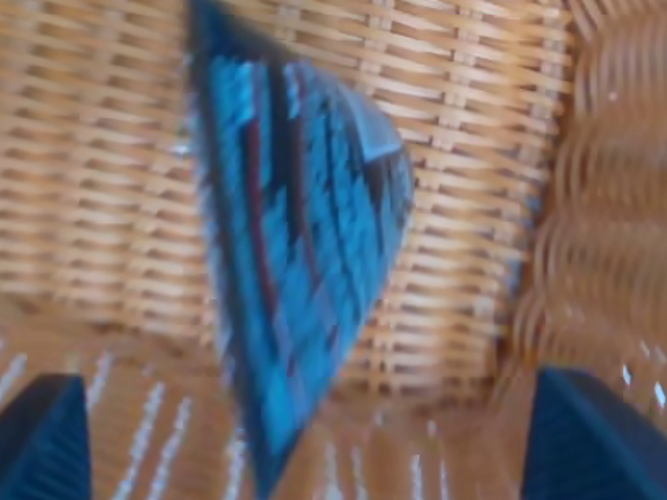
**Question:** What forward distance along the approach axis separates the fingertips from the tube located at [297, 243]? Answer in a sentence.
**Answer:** The remaining forward travel before the fingers are even with the tube located at [297, 243] is 49 mm.

